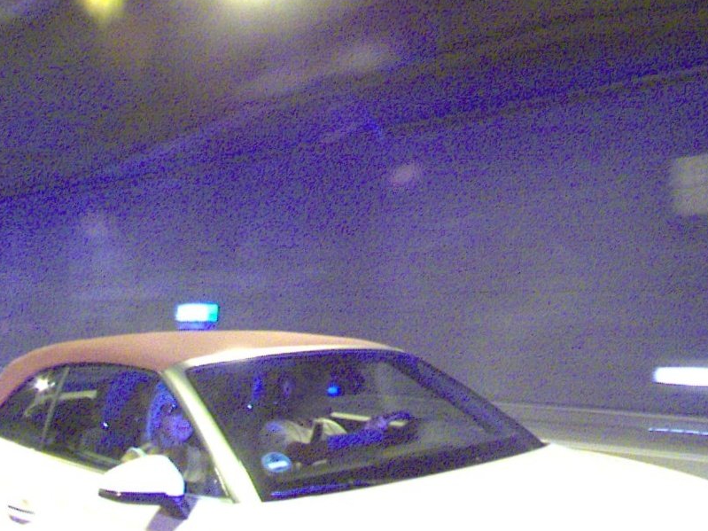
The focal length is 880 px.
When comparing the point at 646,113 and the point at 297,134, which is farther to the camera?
the point at 297,134

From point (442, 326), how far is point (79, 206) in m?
11.0

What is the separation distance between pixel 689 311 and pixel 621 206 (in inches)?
62.6

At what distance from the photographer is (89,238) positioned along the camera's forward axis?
20272 mm

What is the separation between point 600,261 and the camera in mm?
11235

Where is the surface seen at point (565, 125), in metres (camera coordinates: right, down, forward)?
(2.84, -1.81, 11.73)

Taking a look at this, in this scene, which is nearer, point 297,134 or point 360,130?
point 360,130

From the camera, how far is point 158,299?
1826cm

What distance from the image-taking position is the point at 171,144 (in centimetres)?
1790

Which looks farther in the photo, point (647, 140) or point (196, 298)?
point (196, 298)

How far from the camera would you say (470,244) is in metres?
12.8

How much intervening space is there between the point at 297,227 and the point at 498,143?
4.31 meters

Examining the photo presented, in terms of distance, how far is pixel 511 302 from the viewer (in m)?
12.2

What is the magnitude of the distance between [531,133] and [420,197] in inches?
83.6

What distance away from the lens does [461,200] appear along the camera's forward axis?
1293cm

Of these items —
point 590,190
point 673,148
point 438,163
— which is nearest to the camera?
point 673,148

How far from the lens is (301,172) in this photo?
15.4 metres

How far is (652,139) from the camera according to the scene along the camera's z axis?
10.8 m

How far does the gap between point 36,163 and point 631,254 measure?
1377 cm

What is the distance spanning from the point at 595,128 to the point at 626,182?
33.9 inches

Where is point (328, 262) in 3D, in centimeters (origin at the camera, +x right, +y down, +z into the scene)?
(-40, -4, 1480)

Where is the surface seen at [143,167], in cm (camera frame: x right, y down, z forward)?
(-434, -197, 1891)

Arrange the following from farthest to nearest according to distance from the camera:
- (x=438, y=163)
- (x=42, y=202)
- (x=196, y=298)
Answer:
1. (x=42, y=202)
2. (x=196, y=298)
3. (x=438, y=163)
